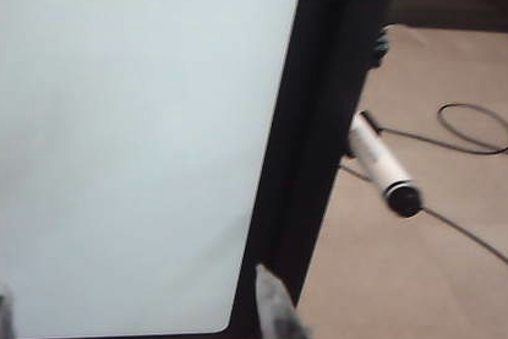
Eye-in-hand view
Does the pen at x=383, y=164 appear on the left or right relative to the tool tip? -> Right
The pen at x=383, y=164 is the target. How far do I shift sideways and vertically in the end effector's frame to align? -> 9.5 centimetres to the right, 8.2 centimetres down
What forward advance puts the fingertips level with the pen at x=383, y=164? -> 14.0 centimetres
